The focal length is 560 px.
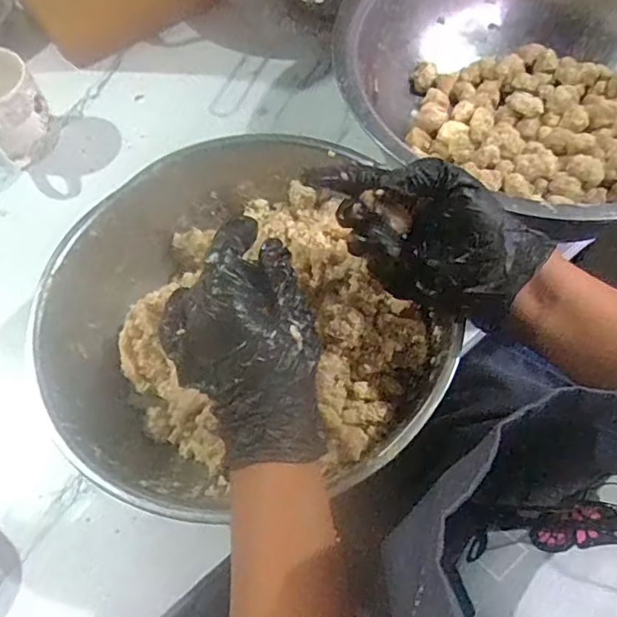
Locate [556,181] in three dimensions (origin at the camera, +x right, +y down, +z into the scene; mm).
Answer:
(255, -129, 559)

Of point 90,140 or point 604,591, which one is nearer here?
point 604,591

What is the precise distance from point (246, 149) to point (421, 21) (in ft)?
0.957

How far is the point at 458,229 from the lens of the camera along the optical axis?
0.356 m

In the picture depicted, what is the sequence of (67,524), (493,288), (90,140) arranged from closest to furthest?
(493,288)
(67,524)
(90,140)

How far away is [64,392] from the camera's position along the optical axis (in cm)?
42.2

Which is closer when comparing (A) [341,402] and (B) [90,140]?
(A) [341,402]

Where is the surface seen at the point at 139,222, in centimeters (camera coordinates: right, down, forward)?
(-14.4, -7.4, 50.7)

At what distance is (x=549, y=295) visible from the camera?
35.3 centimetres

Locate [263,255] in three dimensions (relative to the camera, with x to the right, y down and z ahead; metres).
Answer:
(-0.027, -0.033, 0.358)

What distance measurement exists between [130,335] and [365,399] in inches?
7.63

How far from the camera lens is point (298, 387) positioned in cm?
33.2

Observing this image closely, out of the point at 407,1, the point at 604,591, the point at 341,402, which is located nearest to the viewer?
the point at 604,591

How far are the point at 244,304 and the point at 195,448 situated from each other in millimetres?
169

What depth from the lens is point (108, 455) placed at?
401 millimetres

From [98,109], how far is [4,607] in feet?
1.737

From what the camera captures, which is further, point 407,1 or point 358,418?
point 407,1

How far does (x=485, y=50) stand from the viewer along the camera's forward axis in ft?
2.245

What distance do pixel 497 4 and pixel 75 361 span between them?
60.1cm

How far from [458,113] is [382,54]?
10.7 cm

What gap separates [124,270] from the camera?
509 mm

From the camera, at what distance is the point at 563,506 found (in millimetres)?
242

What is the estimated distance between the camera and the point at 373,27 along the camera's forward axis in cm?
59.6
